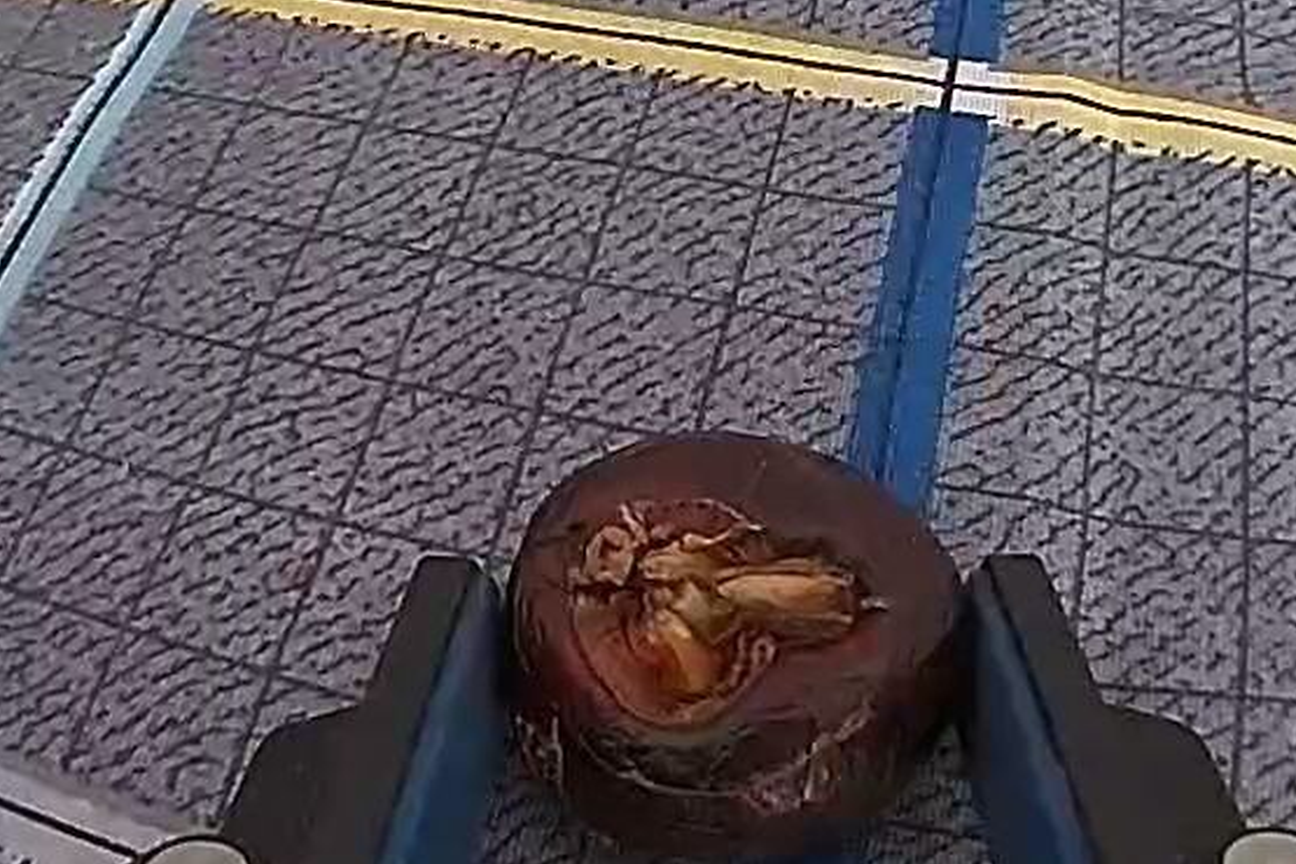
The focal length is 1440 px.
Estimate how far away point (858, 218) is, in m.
0.16
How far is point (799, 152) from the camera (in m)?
0.16
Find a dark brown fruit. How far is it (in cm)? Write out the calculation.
Pixel: (734, 648)
Opposite edges: (514, 646), (956, 646)
Apparent size = 956 - 514 = 442 px
Actual size ≈ 3.4 cm
Depth = focal length * actual size / apparent size = 1440 * 3.4 / 442 = 11.1 cm
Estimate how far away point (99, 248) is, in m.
0.16
